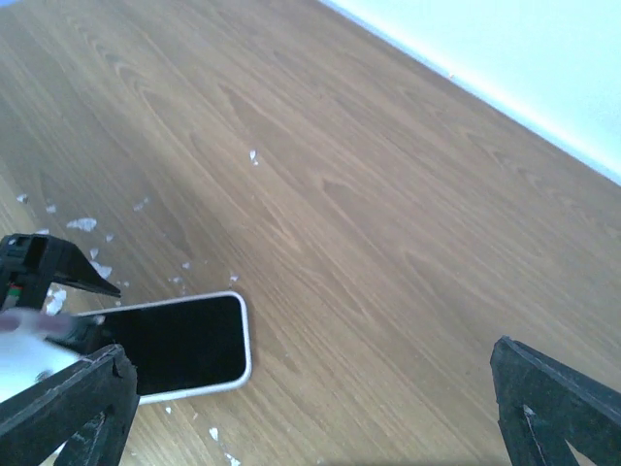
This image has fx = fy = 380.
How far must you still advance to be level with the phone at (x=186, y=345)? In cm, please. 15.5 cm
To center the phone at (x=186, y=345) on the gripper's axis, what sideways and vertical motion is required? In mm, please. Left by 98 mm, down by 136 mm
